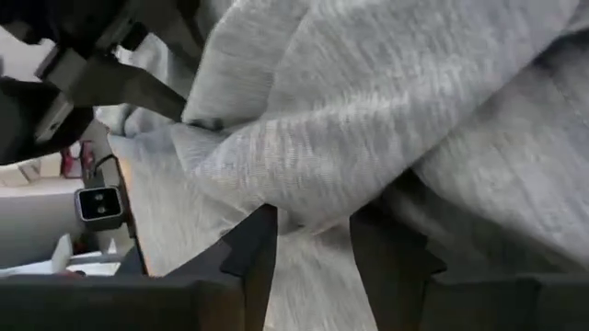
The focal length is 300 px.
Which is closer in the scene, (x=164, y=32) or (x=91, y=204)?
(x=164, y=32)

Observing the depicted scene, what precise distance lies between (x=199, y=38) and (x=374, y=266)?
0.148m

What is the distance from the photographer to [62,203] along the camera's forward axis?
3866 mm

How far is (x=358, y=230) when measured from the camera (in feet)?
0.314

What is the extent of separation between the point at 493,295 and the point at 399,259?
0.027m

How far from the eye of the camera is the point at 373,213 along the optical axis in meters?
0.092

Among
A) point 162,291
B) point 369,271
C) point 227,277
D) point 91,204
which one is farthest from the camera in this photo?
point 91,204

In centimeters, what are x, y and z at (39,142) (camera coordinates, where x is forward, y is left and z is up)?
(17.0, 14.6, 1.3)

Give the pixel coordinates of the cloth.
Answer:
[313, 250]

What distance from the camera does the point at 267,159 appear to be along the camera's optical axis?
10.4cm

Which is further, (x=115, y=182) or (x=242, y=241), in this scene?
(x=115, y=182)

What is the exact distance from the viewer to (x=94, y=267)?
1.435 metres

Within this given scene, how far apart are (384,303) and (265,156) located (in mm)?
58

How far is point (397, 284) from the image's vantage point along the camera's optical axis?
2.80 inches

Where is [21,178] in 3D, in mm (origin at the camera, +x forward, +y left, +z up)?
(3675, 3369, -154)

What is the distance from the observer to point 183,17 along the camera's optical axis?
156mm

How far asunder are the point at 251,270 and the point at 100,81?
0.481ft

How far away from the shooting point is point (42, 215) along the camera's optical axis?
3753 millimetres
